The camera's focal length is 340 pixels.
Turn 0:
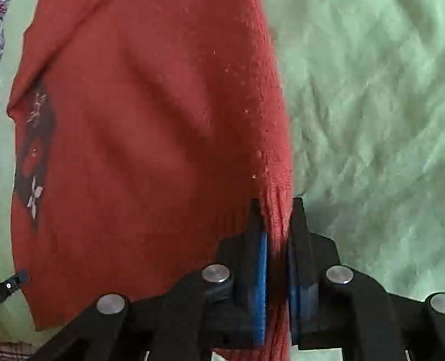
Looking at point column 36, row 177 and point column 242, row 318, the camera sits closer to point column 242, row 318.
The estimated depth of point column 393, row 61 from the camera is 9.8cm.
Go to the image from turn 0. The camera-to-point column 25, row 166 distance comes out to 40.9cm.
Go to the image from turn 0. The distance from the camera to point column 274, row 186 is 10.8cm.
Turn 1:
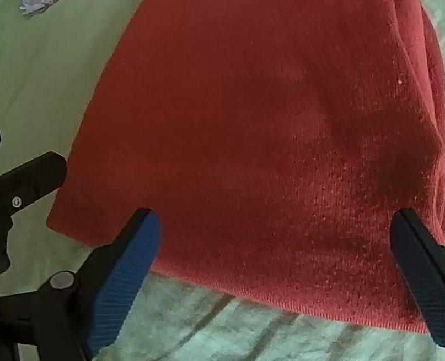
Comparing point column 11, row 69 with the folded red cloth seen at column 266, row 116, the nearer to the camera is the folded red cloth seen at column 266, row 116.
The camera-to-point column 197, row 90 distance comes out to 19.7cm.
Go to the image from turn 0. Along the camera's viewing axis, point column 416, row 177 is 9.5cm out.
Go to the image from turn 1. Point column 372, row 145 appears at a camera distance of 14.2cm.
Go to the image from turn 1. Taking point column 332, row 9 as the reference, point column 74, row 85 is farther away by 13.0cm.
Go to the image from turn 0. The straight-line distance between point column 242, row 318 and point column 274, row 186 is 4.8cm.
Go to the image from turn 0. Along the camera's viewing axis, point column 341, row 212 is 11.2cm out.
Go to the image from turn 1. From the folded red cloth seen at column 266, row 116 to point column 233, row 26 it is 7.6cm.
